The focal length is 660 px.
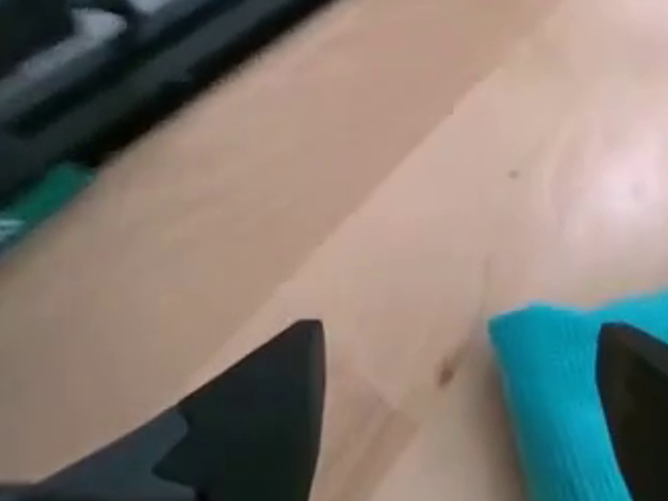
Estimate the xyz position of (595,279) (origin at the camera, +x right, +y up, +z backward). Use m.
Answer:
(0.077, -0.008, -0.188)

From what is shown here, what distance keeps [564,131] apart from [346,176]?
0.080m

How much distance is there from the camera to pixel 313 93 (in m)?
0.188

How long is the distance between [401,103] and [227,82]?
0.051m

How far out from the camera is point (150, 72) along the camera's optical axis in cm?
17.0

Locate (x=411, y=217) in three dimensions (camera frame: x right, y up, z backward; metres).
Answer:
(0.021, 0.009, -0.179)

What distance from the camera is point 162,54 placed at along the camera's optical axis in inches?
6.84

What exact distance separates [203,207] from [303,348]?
7.2cm

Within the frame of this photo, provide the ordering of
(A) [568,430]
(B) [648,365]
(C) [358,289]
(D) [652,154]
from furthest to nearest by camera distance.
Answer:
(D) [652,154], (C) [358,289], (A) [568,430], (B) [648,365]

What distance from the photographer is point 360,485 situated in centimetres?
14.6

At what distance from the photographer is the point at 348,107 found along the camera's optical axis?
0.189 metres

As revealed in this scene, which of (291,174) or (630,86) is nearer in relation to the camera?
(291,174)

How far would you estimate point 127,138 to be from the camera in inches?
6.53

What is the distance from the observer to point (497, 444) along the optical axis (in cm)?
15.9

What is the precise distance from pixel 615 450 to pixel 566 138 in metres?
0.142

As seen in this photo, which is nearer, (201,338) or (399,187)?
(201,338)

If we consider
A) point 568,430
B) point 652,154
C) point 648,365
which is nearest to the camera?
point 648,365

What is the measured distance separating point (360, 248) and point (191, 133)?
0.171 ft

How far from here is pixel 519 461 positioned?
0.519ft

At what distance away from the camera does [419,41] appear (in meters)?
0.209

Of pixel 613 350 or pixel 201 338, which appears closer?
pixel 613 350

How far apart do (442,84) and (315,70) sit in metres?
0.040

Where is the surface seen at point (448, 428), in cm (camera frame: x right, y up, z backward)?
(2.8, -4.3, -15.7)
